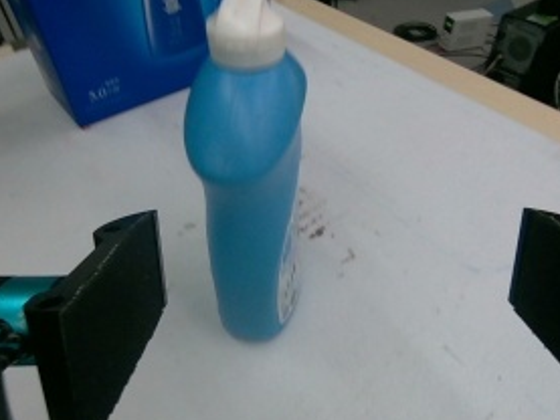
[request] Tell me the distance from the viewpoint to pixel (x=184, y=160). (Unit: inches) Digits only.
[reply] 16.5
[request] Tell me the distance from the viewpoint to the blue bottle at (x=253, y=178). (Unit: inches) Digits only.
[reply] 7.2
[request] Tell me the distance from the viewpoint to pixel (x=510, y=267). (Unit: inches) Digits only.
[reply] 12.8
[request] Tell me the distance from the viewpoint to pixel (x=67, y=83). (Unit: inches) Digits only.
[reply] 16.6
[request] Tell me the distance from the viewpoint to pixel (x=433, y=213). (Unit: inches) Digits only.
[reply] 14.3
